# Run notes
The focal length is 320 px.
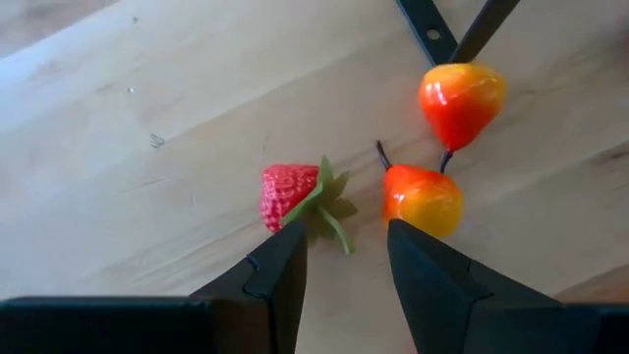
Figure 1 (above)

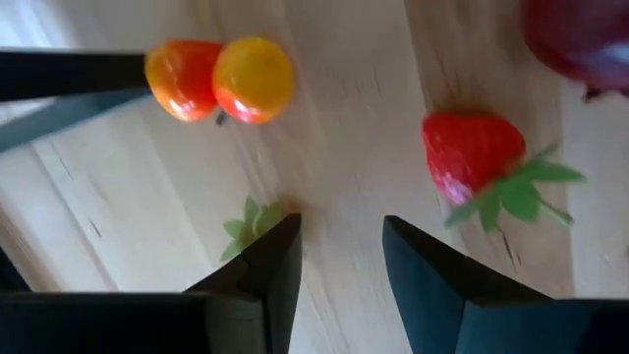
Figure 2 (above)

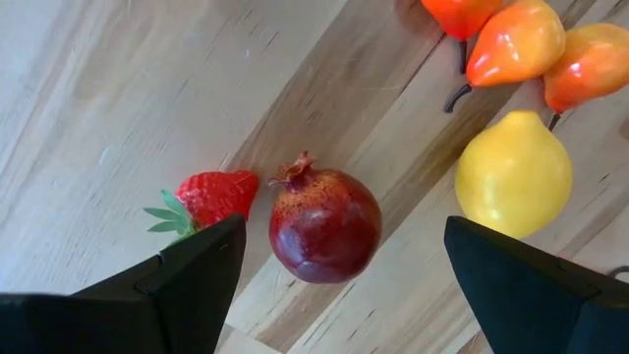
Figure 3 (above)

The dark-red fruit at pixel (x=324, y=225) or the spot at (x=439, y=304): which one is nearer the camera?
dark-red fruit at pixel (x=324, y=225)
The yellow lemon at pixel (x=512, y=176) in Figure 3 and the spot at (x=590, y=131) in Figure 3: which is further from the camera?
spot at (x=590, y=131) in Figure 3
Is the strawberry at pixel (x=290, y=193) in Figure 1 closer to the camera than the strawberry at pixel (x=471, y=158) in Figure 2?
No
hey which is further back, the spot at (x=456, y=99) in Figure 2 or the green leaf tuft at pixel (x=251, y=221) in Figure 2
green leaf tuft at pixel (x=251, y=221) in Figure 2
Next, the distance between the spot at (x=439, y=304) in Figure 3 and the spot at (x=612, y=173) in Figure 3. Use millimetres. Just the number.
117
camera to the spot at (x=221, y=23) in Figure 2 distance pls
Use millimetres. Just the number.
134
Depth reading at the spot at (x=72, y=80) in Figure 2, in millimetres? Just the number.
103
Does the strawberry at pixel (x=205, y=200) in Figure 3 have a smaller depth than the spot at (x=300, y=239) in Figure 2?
No
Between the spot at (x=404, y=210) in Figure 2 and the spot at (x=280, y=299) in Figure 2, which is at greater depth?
spot at (x=404, y=210) in Figure 2
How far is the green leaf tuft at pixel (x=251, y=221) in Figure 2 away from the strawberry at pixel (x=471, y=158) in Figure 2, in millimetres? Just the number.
110
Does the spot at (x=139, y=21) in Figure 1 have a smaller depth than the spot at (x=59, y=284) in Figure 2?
Yes
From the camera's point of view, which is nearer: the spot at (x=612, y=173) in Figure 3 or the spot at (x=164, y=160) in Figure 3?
spot at (x=164, y=160) in Figure 3
